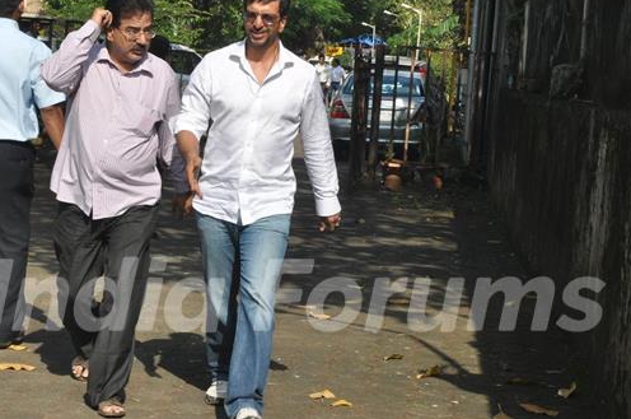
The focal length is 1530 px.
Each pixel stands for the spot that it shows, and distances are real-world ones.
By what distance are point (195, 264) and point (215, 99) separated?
5.03m

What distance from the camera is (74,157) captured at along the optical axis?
277 inches

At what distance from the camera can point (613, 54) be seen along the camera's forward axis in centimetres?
991

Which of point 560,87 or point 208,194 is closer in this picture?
point 208,194

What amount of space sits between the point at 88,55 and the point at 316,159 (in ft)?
3.77

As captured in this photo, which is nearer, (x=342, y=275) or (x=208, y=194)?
(x=208, y=194)

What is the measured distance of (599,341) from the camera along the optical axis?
24.5 ft

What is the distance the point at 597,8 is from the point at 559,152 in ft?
3.62

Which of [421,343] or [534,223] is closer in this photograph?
[421,343]

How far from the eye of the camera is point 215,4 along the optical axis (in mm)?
51686

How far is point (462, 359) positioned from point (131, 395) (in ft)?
6.89

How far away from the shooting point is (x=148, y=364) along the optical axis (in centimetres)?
787

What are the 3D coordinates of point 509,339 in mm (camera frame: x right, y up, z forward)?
(1147, -767, 9106)

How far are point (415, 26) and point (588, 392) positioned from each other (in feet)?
225

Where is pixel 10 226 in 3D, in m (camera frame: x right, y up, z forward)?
(-1.58, -0.09, 7.94)

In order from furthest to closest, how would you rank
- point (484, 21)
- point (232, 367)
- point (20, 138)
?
point (484, 21), point (20, 138), point (232, 367)

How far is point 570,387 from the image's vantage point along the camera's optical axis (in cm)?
773

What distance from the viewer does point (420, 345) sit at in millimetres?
8770

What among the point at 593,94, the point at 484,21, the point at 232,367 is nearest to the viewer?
the point at 232,367

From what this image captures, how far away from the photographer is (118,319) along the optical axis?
6.78 metres

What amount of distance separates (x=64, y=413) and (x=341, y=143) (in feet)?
64.8

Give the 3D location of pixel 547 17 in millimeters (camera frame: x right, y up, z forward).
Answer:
(2181, 1805, 14432)

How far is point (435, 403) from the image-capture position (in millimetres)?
7326
